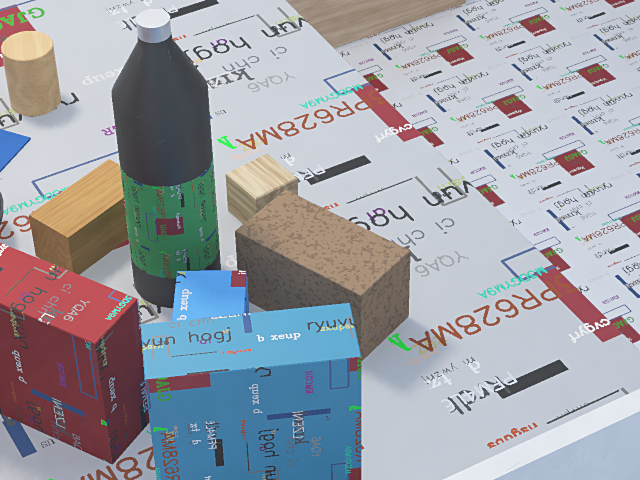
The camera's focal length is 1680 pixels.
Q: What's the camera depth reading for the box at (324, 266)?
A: Maybe 1.56m.
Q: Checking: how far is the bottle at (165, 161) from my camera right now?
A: Depth: 1.53m.
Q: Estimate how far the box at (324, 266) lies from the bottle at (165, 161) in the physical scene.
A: Somewhere around 0.18m.
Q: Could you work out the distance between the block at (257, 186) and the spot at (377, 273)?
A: Just about 0.21m.
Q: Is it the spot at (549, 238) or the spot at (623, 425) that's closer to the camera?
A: The spot at (623, 425), by the look of it.
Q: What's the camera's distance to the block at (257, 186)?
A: That's 1.70m.
